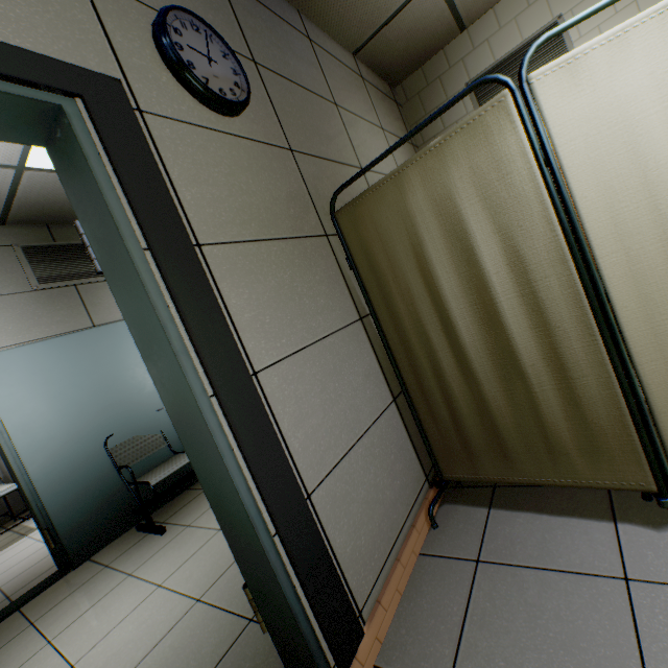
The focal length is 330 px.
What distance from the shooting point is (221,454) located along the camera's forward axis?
3.34 feet

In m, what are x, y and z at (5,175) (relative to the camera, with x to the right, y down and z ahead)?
(-2.69, -1.29, 2.73)

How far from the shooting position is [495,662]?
1061 mm

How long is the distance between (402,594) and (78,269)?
4.29 metres

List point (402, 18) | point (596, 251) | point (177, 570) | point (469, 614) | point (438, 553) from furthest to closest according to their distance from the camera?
point (402, 18) > point (177, 570) > point (438, 553) > point (469, 614) > point (596, 251)

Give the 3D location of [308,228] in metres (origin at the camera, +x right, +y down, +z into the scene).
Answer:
(-0.13, -0.54, 1.71)

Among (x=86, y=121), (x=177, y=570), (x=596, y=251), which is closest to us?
(x=86, y=121)

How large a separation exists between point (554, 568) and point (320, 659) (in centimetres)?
92

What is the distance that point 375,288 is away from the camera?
5.62 ft

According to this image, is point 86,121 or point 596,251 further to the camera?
point 596,251

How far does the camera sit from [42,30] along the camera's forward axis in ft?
3.16

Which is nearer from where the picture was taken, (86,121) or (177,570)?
(86,121)

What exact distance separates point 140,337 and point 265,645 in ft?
4.71

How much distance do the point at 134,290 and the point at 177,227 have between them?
25 centimetres

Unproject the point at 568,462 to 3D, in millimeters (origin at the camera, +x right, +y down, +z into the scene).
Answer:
(967, 532, 1379)

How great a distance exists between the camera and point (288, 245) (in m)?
1.54

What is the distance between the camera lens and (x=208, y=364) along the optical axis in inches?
41.1

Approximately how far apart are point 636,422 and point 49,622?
369 centimetres

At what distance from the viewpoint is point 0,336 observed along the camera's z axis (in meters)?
3.09

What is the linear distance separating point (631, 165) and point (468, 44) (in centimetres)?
332

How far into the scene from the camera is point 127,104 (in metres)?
1.09

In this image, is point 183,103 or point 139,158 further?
point 183,103

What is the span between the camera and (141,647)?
5.73ft
